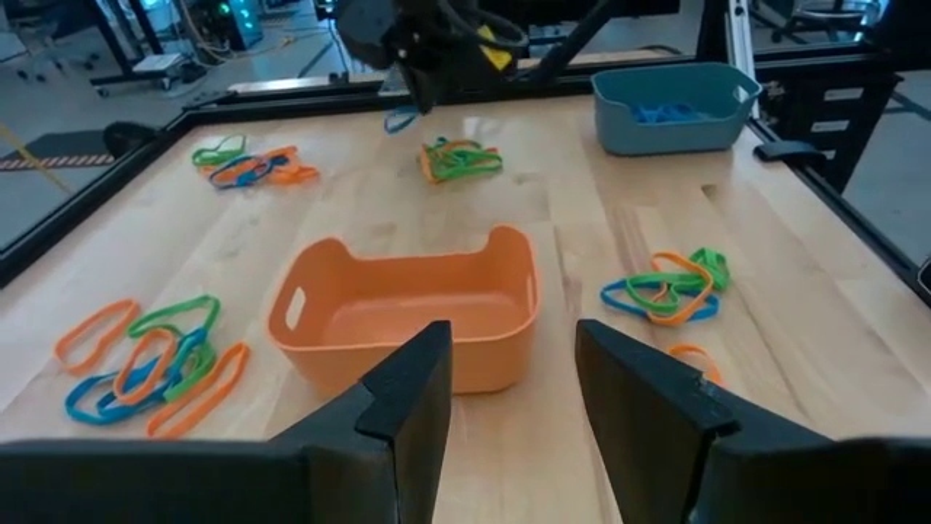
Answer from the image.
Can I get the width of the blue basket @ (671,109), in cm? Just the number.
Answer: 15
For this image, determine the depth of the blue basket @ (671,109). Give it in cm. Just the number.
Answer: 53
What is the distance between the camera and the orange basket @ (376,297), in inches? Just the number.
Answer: 14
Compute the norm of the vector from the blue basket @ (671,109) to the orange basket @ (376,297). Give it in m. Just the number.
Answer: 0.40
